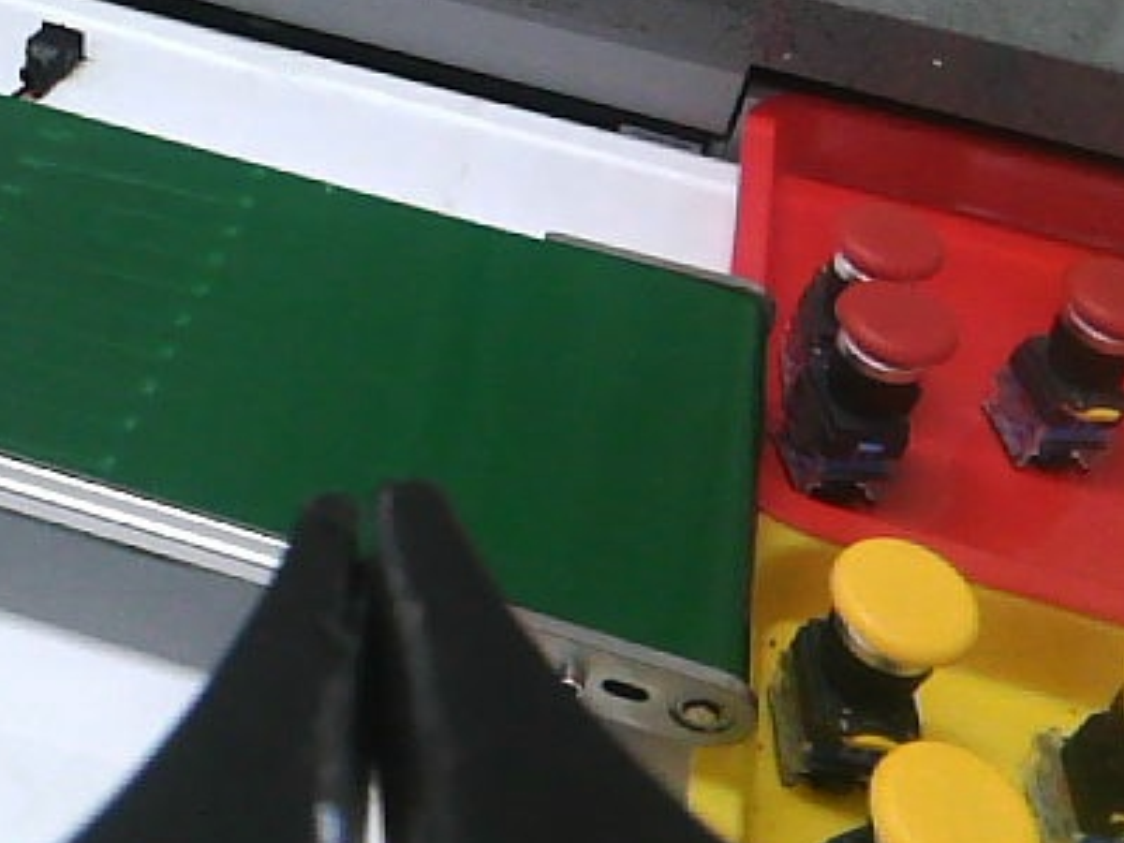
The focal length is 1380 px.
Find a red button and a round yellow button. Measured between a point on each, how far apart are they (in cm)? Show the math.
Red button: at (897, 324), depth ≈ 44.3 cm
Round yellow button: at (953, 830), depth ≈ 31.5 cm
Difference in the image plane ≈ 11.1 cm
Depth difference = 44.3 - 31.5 = 12.8 cm
Distance = √(difference in the image plane² + depth difference²) = √(11.1² + 12.8²) = 16.9 cm
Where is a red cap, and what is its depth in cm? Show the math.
Pixel: (886, 240)
Edge pixels: (838, 241), (939, 241)
Apparent size = 939 - 838 = 101 px
True size ≈ 3.5 cm
Distance = focal length × true size / apparent size = 1380 × 3.5 / 101 = 47.8 cm
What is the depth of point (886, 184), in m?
0.62
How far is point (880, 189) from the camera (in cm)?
62.2
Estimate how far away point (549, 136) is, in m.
0.63
